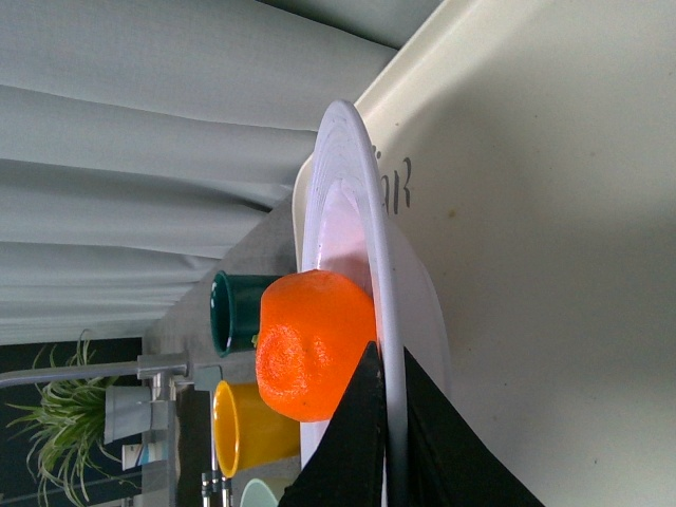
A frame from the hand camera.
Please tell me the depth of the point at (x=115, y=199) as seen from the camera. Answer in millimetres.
about 406 millimetres
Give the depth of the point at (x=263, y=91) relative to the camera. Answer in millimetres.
about 245 millimetres
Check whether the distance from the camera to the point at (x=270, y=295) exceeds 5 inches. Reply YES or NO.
YES
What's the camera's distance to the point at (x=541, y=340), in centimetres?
about 16.4 centimetres
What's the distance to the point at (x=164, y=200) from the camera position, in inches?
about 16.8 inches
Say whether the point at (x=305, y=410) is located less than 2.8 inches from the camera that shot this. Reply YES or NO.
NO
